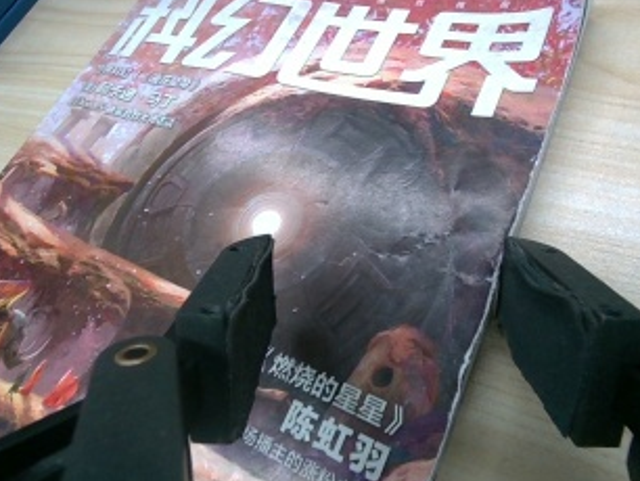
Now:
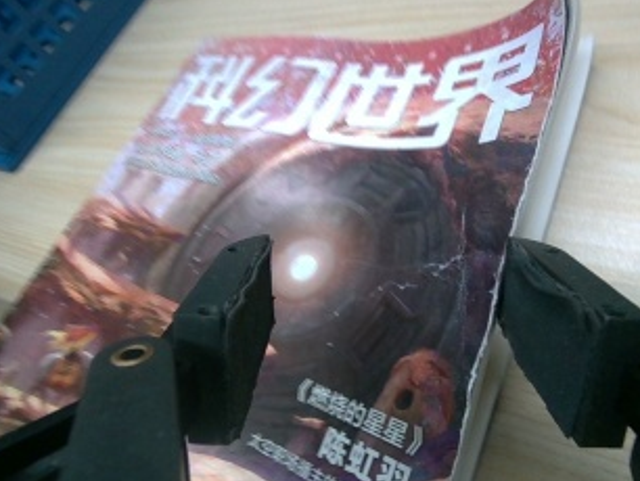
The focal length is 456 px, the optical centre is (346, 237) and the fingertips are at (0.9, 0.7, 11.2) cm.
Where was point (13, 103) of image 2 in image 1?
out of view
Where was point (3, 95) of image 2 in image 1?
out of view
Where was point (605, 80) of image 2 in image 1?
[601, 35]
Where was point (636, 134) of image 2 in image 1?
[631, 94]
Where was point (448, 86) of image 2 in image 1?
[437, 43]
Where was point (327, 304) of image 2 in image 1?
[293, 265]
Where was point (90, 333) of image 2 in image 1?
[23, 290]
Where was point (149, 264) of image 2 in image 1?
[92, 214]
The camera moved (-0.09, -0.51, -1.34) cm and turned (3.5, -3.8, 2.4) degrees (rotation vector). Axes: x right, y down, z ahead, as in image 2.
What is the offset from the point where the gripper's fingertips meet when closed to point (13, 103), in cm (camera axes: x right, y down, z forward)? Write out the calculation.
In image 1: out of view, so can't triangulate
Depth by eye ≈ 24.0 cm
Right of the camera ≈ -17.7 cm
Down from the camera ≈ -7.2 cm
From the fingertips = (right, down, depth) - fingertips = (-17.7, -7.2, 24.0) - (0.9, 0.7, 11.2) = (-18.6, -7.9, 12.8) cm
Between the fingers? no
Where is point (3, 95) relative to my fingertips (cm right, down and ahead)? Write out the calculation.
In image 1: out of view, so can't triangulate
Depth by eye ≈ 23.4 cm
Right of the camera ≈ -17.8 cm
Down from the camera ≈ -7.4 cm
From the fingertips = (right, down, depth) - fingertips = (-17.8, -7.4, 23.4) - (0.9, 0.7, 11.2) = (-18.7, -8.1, 12.2) cm
Between the fingers? no
